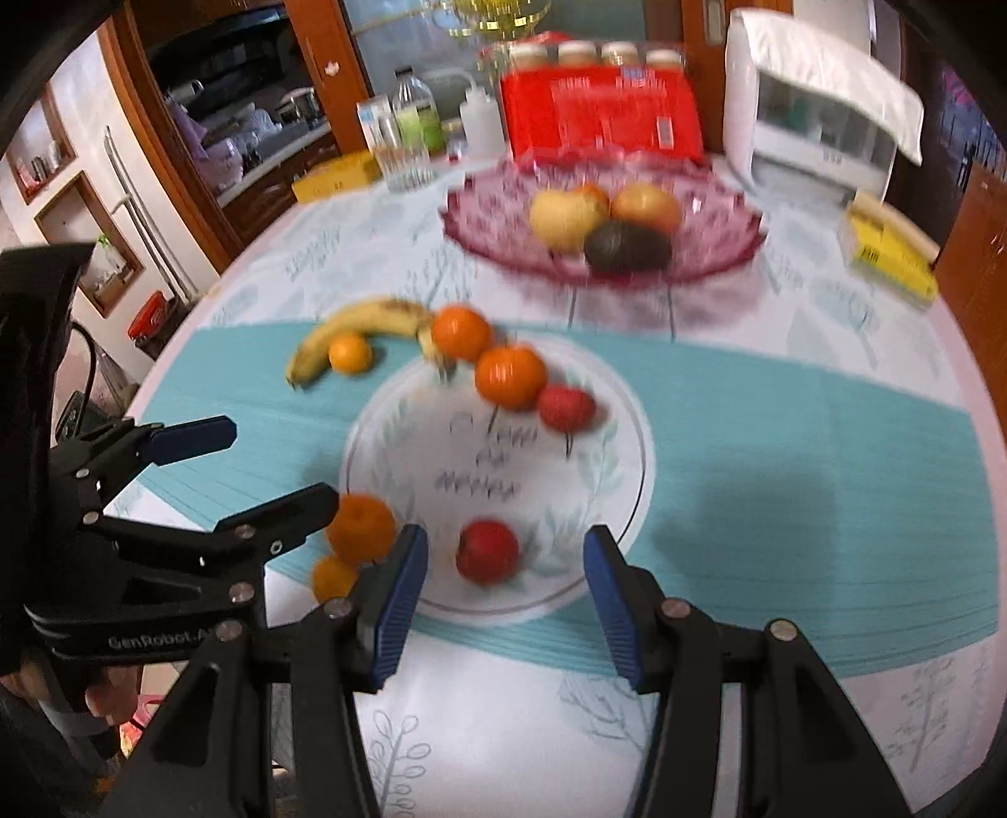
<question>Suppose the dark avocado and the banana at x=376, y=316 trade spots. Would the dark avocado then be the one farther right in the image?</question>
<answer>no</answer>
<question>From the camera's perspective, is 'to the left of the banana' a wrong description of where the dark avocado is?</question>
<answer>yes</answer>
<question>If a waterline drawn on the image rose steadily from its bottom edge, which of the banana or the red fruit at x=488, y=557 would it reach first?</question>
<answer>the red fruit</answer>
<question>If the camera's view of one object were obstructed by the other after lining them up, which would be doing the obstructing, the dark avocado or the red fruit at x=488, y=557?</question>
<answer>the red fruit</answer>
